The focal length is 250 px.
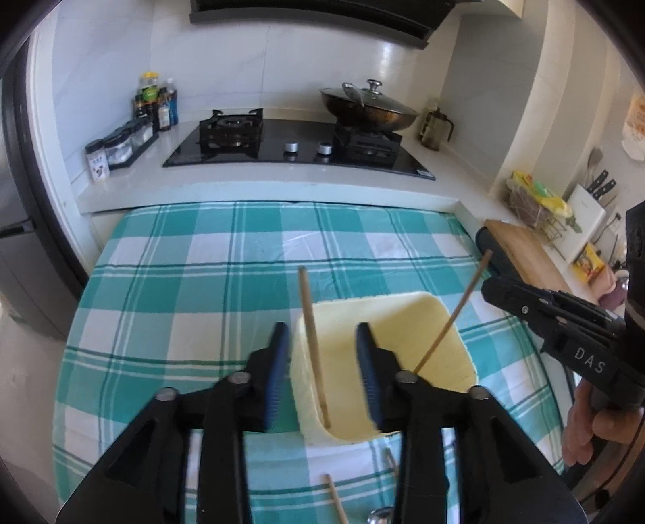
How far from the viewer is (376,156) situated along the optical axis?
0.672 metres

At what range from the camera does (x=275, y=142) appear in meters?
0.641

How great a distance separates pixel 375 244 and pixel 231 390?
1.459 ft

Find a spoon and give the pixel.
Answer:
(379, 514)

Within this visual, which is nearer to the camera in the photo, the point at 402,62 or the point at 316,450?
the point at 316,450

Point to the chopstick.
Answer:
(313, 343)

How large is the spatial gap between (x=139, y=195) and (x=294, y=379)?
19.86 inches

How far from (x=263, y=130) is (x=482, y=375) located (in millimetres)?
865

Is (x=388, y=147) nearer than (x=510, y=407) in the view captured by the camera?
No

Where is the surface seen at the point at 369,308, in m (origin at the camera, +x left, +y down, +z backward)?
(-0.049, 0.042, -0.243)

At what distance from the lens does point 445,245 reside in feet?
1.718

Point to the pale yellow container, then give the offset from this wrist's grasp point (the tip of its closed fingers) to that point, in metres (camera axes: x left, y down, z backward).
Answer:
(440, 323), offset (-0.126, 0.024, -0.106)

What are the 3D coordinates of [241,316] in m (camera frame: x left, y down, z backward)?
(0.111, 0.070, -0.336)

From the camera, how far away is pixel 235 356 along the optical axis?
29.3 centimetres

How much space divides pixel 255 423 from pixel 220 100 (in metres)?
1.059

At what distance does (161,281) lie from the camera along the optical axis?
347 mm

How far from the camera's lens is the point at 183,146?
57.1cm

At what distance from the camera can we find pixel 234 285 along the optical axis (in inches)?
14.51

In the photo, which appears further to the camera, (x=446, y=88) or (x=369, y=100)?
(x=446, y=88)

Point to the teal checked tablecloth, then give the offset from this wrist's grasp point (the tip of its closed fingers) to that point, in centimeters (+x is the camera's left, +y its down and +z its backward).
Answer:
(182, 282), offset (22.0, -0.9, -22.3)

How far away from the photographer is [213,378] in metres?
0.267
